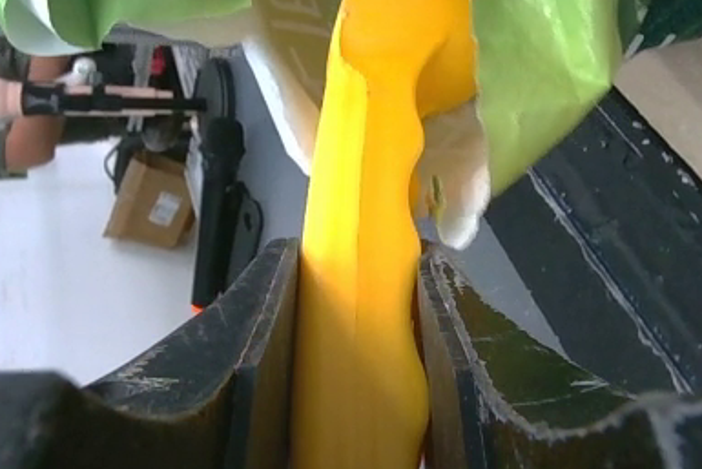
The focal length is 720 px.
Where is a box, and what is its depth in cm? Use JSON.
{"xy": [152, 214], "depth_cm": 261.5}
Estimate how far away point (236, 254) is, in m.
0.786
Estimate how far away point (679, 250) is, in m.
0.296
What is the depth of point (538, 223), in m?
0.368
